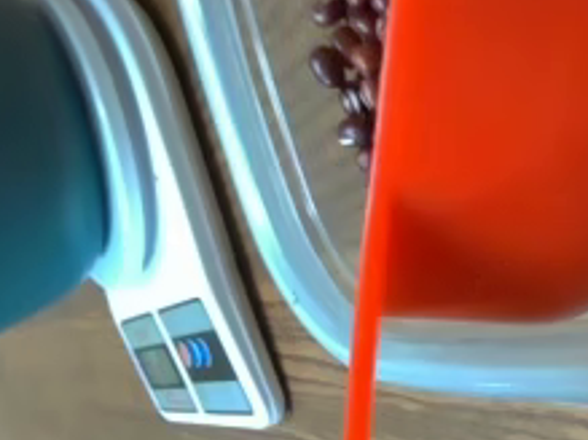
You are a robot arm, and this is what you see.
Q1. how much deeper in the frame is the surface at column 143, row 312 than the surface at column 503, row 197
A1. 35.9 cm.

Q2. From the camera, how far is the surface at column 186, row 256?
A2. 37.0 cm.

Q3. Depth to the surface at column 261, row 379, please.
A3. 36.2 cm.

